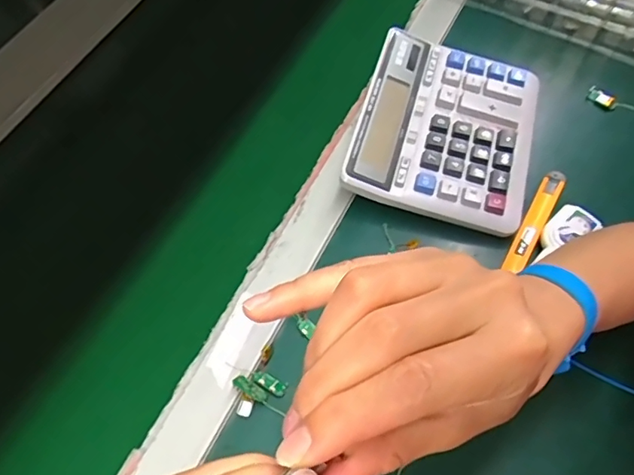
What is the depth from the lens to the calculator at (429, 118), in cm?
48.8
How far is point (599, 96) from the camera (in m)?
0.53
